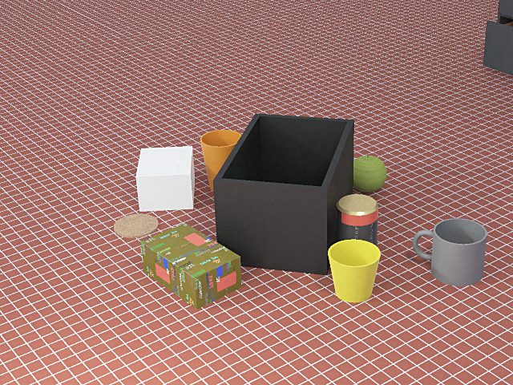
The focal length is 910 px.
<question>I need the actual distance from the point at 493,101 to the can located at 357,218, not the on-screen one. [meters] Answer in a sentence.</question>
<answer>It comes to 0.85 meters.</answer>
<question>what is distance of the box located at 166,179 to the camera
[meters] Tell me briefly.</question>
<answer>About 1.80 meters from the camera.</answer>
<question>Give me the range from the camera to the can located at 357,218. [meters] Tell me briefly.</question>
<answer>1.58 meters, roughly.</answer>
